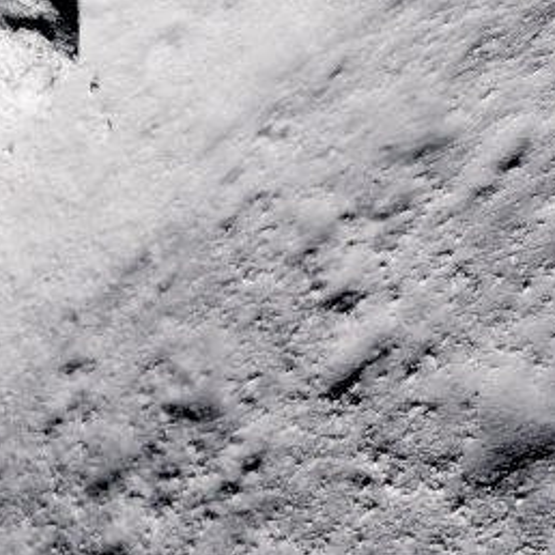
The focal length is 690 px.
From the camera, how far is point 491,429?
18.0 feet

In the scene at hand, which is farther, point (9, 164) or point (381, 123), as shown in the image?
point (9, 164)

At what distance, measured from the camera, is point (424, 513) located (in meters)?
5.57

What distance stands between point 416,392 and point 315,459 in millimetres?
1308

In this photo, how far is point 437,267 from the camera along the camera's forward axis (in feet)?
22.6

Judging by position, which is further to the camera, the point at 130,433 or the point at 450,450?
the point at 130,433

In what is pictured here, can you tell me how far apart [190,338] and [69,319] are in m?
3.84

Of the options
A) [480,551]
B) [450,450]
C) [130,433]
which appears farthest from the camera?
[130,433]

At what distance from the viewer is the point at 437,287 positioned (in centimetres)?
677

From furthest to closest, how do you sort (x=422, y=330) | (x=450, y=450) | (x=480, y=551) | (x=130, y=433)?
1. (x=130, y=433)
2. (x=422, y=330)
3. (x=450, y=450)
4. (x=480, y=551)

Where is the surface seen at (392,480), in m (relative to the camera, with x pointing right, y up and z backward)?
(1.03, -1.81, -5.99)

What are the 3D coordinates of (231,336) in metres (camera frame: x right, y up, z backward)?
(-0.58, -0.79, -8.94)

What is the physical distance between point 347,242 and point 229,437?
8.77 feet

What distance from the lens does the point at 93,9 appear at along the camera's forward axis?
1640 centimetres

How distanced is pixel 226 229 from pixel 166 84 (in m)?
4.79

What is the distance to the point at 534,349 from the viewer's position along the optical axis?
5539 mm

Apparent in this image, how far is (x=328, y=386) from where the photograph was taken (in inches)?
285

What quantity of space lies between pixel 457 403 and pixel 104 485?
5340 mm

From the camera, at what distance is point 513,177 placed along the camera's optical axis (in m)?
6.71

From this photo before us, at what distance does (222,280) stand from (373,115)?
3.06 m

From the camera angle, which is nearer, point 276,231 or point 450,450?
point 450,450

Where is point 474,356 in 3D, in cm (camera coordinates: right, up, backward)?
(175, -71, -598)

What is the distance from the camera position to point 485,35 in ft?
26.5
